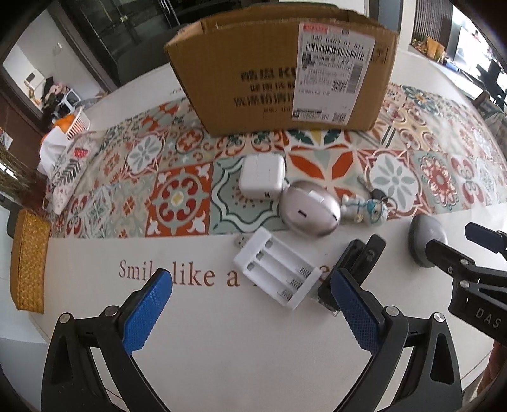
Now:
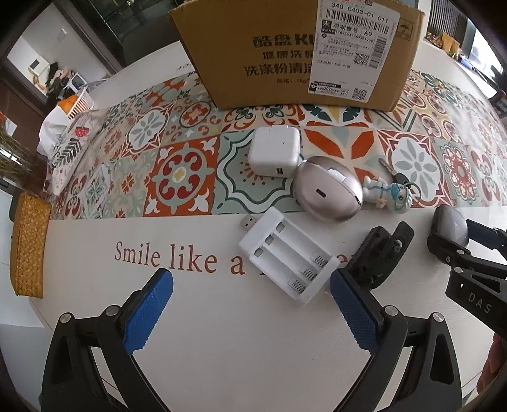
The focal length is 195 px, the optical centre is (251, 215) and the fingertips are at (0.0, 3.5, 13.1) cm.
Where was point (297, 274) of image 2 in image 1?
[285, 284]
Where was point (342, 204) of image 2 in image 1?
[321, 222]
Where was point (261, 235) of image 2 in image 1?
[252, 252]
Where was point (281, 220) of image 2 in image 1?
[269, 238]
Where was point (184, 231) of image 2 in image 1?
[184, 250]
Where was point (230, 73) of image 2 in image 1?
[221, 105]
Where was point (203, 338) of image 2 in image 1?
[203, 344]
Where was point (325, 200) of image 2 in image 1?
[306, 219]
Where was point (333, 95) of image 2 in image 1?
[315, 120]
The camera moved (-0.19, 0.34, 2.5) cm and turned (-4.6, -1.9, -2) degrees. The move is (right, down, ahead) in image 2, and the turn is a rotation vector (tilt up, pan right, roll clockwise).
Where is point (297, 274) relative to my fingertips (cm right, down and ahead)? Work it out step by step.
In image 1: (285, 284)
Lens distortion: small
Without the rotation = (285, 284) rotated by (4.6, 1.9, 2) degrees = (289, 268)
Parallax in x = 289 - 297 = -8 px, too small to triangulate
Depth ≈ 15.0 cm
Right of the camera ≈ 3.7 cm
Down from the camera ≈ 4.8 cm
Offset = (right, down, depth) - fingertips = (3.7, 4.8, 15.0) - (0.0, 3.5, 13.1) = (3.7, 1.3, 1.9) cm
Between the fingers? maybe
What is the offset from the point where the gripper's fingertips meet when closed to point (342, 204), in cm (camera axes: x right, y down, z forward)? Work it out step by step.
In image 1: (321, 222)
Lens distortion: too large to triangulate
Depth ≈ 13.8 cm
Right of the camera ≈ 7.0 cm
Down from the camera ≈ -0.8 cm
Offset = (right, down, depth) - fingertips = (7.0, -0.8, 13.8) - (0.0, 3.5, 13.1) = (7.0, -4.3, 0.7) cm
Between the fingers? no
